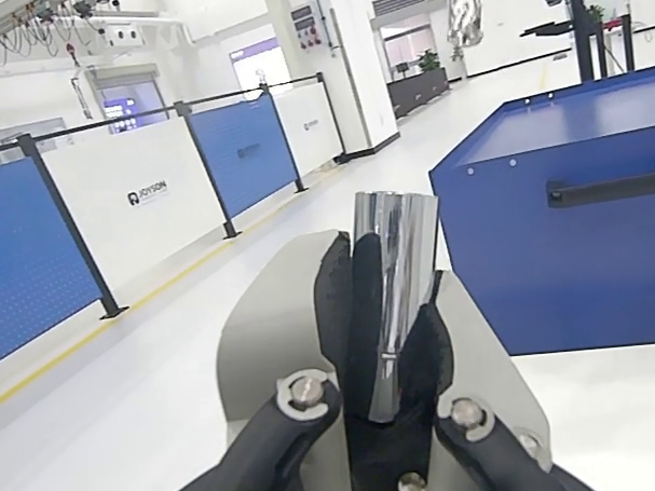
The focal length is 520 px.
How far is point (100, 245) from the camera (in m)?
3.360
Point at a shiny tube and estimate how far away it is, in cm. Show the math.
Position in the image: (396, 227)
Opposite edges: (386, 421), (397, 194)
Span in pixels = sqrt((397 - 386)^2 + (421 - 194)^2) = 227 px
True span ≈ 4.9 cm
Distance = focal length * true span / span in pixels = 520 * 4.9 / 227 = 11.2 cm
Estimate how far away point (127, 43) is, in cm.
557.7
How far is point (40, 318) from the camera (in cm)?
290.5
